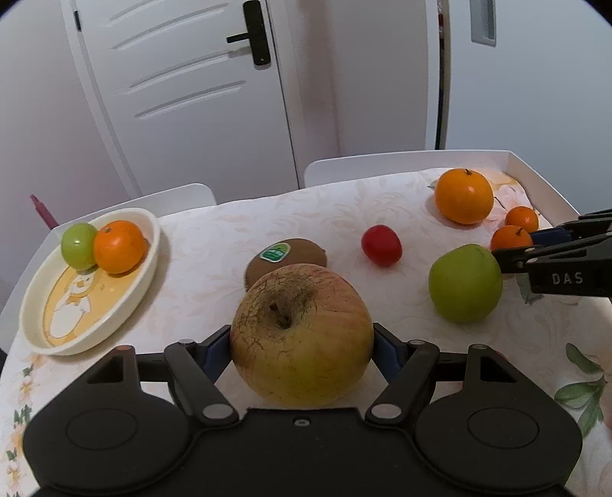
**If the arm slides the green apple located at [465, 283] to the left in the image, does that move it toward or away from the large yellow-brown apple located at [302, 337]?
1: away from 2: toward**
2

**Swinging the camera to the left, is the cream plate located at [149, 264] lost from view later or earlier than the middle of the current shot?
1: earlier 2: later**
2

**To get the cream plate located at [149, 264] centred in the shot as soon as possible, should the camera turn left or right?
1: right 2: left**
2

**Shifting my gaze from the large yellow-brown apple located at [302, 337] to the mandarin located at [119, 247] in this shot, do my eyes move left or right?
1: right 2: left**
2

